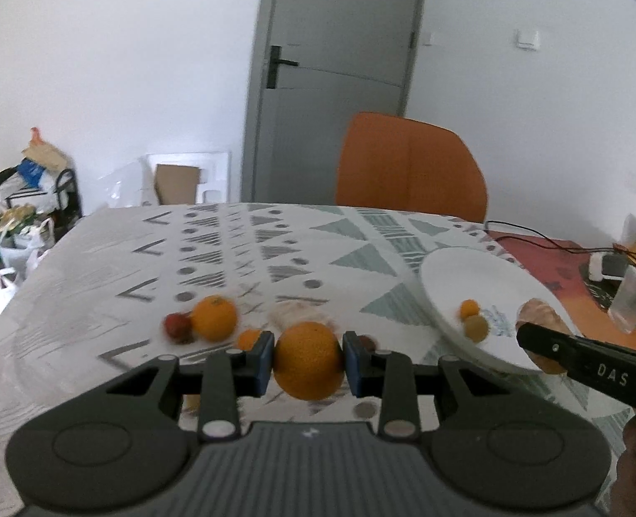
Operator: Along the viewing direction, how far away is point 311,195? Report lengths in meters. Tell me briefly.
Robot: Point 311,195 sits 1.786 meters from the camera.
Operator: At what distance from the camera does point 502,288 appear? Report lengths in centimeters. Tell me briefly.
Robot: Measured from the camera, point 502,288 is 35.0 centimeters away.
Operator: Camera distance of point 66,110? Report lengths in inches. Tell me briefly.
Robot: The z-distance from the camera to point 66,110 is 44.4 inches.
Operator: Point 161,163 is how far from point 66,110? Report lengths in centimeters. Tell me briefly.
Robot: From point 66,110 to point 161,163 it is 71.7 centimeters.
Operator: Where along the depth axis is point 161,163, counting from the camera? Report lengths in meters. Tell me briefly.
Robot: The camera is separated from point 161,163 by 1.451 meters.
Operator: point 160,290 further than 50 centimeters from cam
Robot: nope
